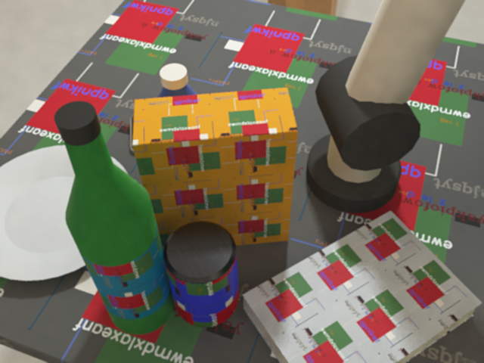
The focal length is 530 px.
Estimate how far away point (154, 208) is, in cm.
59.3
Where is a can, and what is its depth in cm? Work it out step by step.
Position in the image: (203, 272)
Edges: (168, 275), (237, 272)
Size in the image = √((237 − 168)² + (275 − 272)²) = 69 px
Actual size ≈ 7.0 cm
Distance = focal length × actual size / size in the image = 530 × 7.0 / 69 = 53.8 cm
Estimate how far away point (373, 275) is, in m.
0.603
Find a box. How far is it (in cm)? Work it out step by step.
Position in the image: (219, 161)
Edges: (140, 176), (294, 163)
Size in the image = √((294 − 140)² + (176 − 163)²) = 155 px
Actual size ≈ 16.0 cm
Distance = focal length × actual size / size in the image = 530 × 16.0 / 155 = 54.7 cm
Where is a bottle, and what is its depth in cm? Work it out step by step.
Position in the image: (113, 227)
Edges: (72, 235), (150, 198)
Size in the image = √((150 − 72)² + (235 − 198)²) = 86 px
Actual size ≈ 7.3 cm
Distance = focal length × actual size / size in the image = 530 × 7.3 / 86 = 45.0 cm
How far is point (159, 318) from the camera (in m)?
0.588
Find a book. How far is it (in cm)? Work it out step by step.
Position in the image: (361, 300)
Edges: (275, 356), (441, 262)
Size in the image = √((441 − 275)² + (356 − 262)²) = 191 px
Actual size ≈ 21.8 cm
Distance = focal length × actual size / size in the image = 530 × 21.8 / 191 = 60.5 cm
